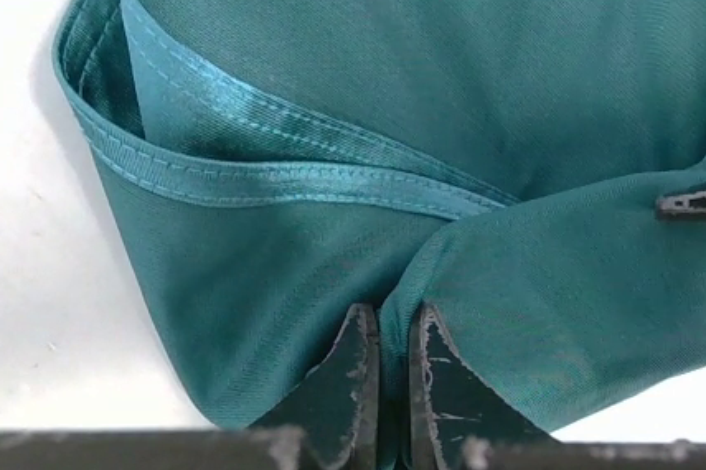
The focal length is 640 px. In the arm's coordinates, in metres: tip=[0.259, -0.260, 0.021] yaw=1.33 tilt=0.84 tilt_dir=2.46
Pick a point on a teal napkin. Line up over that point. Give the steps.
Teal napkin: pixel (498, 42)
Going straight down, the gripper lands at: (368, 304)
Offset right in the picture ~ 0.036 m
Offset up in the picture ~ 0.066 m
Picture right, in the arm's axes = (cos(yaw), sin(yaw)) = (cos(1.33), sin(1.33)) = (0.238, 0.971)
Picture up, in the arm's axes = (-sin(yaw), cos(yaw)) = (-0.971, 0.238)
Move = offset right * picture right + offset up * picture up = 0.036 * (0.238, 0.971) + 0.066 * (-0.971, 0.238) = (-0.056, 0.051) m
Goal = tip + move = (0.259, -0.260) + (-0.056, 0.051) = (0.203, -0.209) m
Distance to move = sqrt((-0.056)**2 + 0.051**2) = 0.076 m
Lined up before the move (within 0.02 m)? 0.076 >= 0.02, so no
